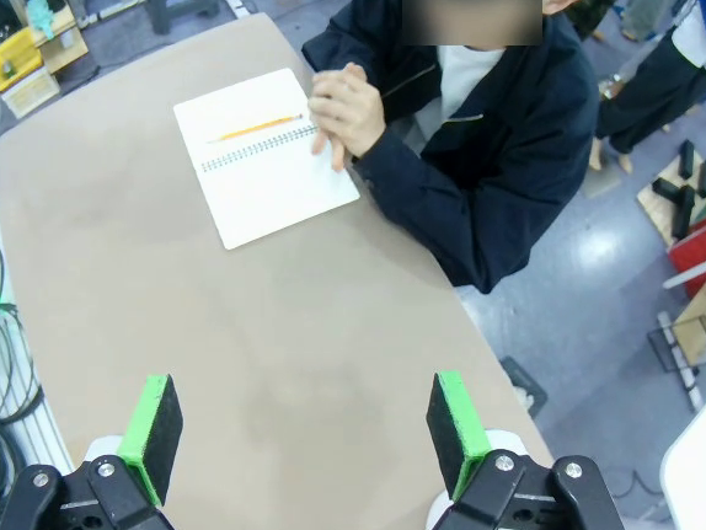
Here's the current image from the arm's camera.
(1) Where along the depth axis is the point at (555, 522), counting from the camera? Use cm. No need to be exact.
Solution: 8 cm
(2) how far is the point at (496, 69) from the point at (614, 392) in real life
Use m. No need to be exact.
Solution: 1.51 m
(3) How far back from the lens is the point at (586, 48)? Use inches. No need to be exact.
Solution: 86 in
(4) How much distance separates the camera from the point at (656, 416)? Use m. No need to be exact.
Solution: 1.51 m
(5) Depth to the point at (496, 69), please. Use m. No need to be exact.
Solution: 0.54 m
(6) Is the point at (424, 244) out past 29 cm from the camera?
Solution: Yes
